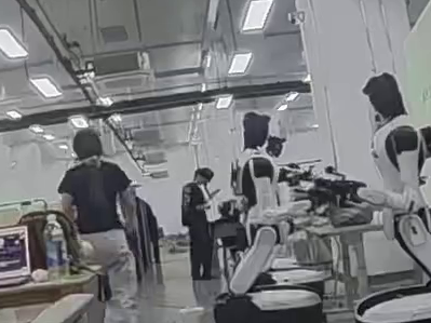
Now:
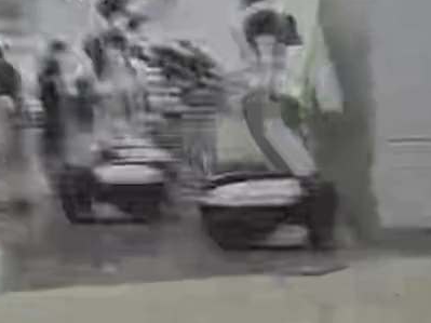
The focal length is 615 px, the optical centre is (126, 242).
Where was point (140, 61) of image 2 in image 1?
[288, 186]
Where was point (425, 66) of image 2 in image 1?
out of view
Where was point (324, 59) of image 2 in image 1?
out of view
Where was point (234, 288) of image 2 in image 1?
out of view
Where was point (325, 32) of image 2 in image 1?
out of view
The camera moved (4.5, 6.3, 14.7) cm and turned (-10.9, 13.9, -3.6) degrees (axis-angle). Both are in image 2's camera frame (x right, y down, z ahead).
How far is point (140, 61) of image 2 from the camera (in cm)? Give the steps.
Match in image 1: (288, 186)
Lens distortion: too large to triangulate
Depth: about 371.2 cm
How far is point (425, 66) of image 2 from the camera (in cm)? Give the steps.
Match in image 1: out of view, so can't triangulate
Depth: about 301.6 cm
